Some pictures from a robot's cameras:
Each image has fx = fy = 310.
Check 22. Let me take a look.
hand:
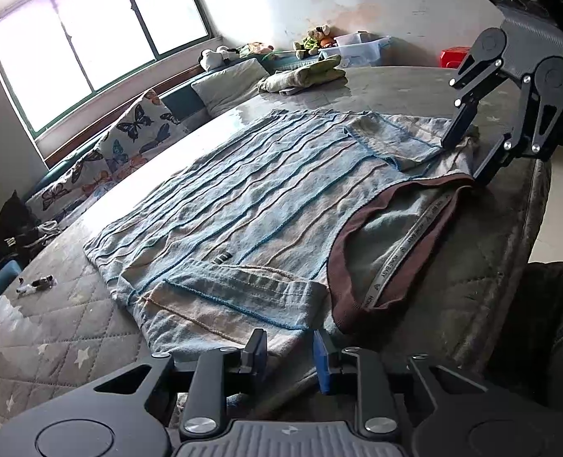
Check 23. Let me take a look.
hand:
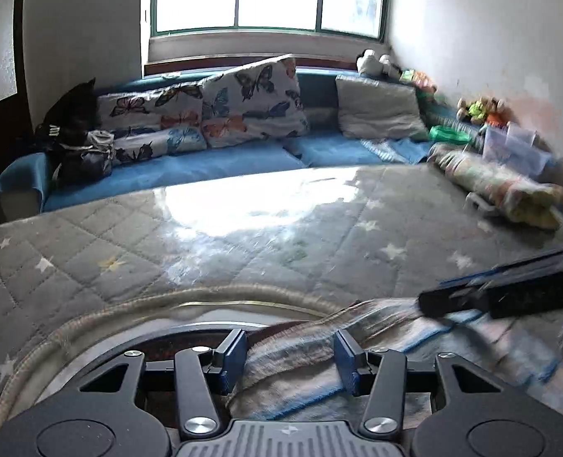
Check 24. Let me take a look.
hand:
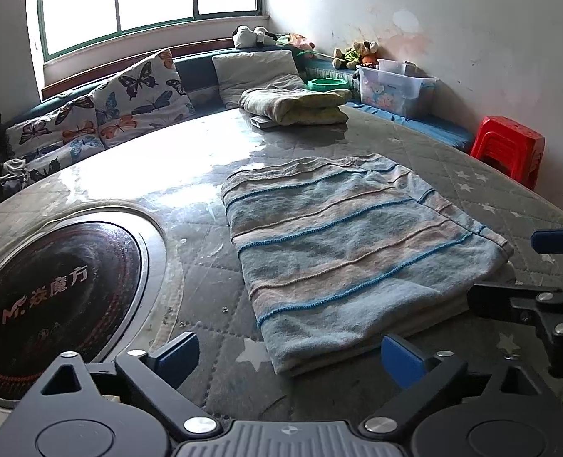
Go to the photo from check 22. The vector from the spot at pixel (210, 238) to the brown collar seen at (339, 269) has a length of 15.3 cm.
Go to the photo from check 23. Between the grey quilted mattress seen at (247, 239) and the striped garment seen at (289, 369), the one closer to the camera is the striped garment.
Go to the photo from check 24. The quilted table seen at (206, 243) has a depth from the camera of 26.6 cm.
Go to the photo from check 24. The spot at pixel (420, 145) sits 45.2 cm from the camera.
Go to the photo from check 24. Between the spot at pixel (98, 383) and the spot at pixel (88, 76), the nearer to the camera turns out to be the spot at pixel (98, 383).
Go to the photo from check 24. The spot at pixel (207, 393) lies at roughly 15.9 cm from the camera.
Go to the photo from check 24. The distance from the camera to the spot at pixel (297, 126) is 51.1 cm.
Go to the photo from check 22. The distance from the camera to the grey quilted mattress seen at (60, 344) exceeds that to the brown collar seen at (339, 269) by 6.5 cm.
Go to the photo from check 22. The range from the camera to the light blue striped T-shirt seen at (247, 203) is 32.9 cm.
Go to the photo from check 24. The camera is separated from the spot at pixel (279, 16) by 237.2 cm.
